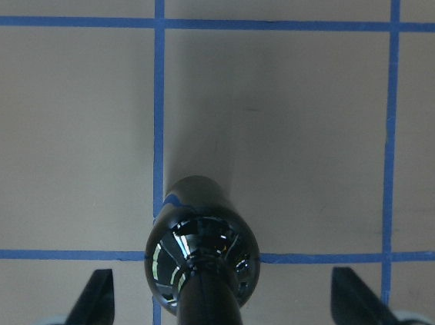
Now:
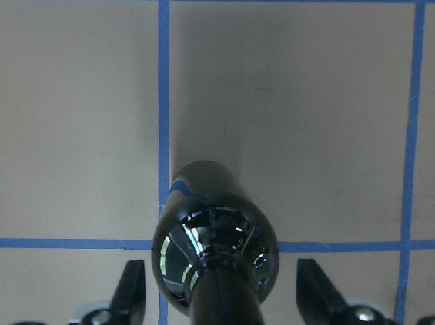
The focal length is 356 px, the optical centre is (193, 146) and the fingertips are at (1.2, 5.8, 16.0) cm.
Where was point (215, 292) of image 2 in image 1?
[199, 292]
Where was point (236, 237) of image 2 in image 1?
[221, 243]
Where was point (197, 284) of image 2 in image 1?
[184, 286]
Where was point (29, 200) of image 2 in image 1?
[30, 213]
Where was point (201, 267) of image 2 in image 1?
[187, 269]
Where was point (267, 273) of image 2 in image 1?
[248, 277]
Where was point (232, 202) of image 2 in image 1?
[218, 212]
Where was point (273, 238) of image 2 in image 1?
[255, 247]
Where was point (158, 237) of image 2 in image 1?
[151, 244]
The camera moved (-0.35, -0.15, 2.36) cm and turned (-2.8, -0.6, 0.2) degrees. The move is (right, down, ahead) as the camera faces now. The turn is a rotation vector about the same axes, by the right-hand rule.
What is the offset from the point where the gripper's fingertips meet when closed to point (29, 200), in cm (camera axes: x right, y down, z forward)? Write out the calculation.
Same point in image 1: (30, 213)
Lens distortion: small
Without the rotation = (30, 213) rotated by (2.8, 0.6, -0.2) degrees = (36, 195)
Disparity in x = 36 - 29 = 7 px, too small to triangulate
Estimated depth ≈ 34.6 cm
Right of the camera = (x - centre x) × depth / focal length = (29 - 193) × 34.6 / 356 = -15.9 cm
Down from the camera = (y - centre y) × depth / focal length = (200 - 146) × 34.6 / 356 = 5.2 cm
From the fingertips = (right, down, depth) - fingertips = (-15.9, 5.2, 34.6) - (1.2, 5.8, 16.0) = (-17.1, -0.6, 18.6) cm
Between the fingers? no
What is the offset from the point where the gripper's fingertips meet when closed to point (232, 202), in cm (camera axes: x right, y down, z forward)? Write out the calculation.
Same point in image 1: (218, 212)
Lens distortion: small
Without the rotation = (218, 212) rotated by (2.8, 0.6, -0.2) degrees = (222, 194)
Disparity in x = 222 - 232 = -10 px
Pixels from centre = 222 - 193 = 29 px
Depth = (focal length × move right - pixels from centre × move ahead) / disparity = (356 × (-0.35) - 29 × 2.36) / (-10) = (-124.6 - 68.44) / (-10) = -193.04 / (-10) = 19.3 cm
Right of the camera = (x - centre x) × depth / focal length = (232 - 193) × 19.3 / 356 = 2.1 cm
Down from the camera = (y - centre y) × depth / focal length = (202 - 146) × 19.3 / 356 = 3.0 cm
From the fingertips = (right, down, depth) - fingertips = (2.1, 3.0, 19.3) - (1.2, 5.8, 16.0) = (0.9, -2.8, 3.3) cm
Between the fingers? no
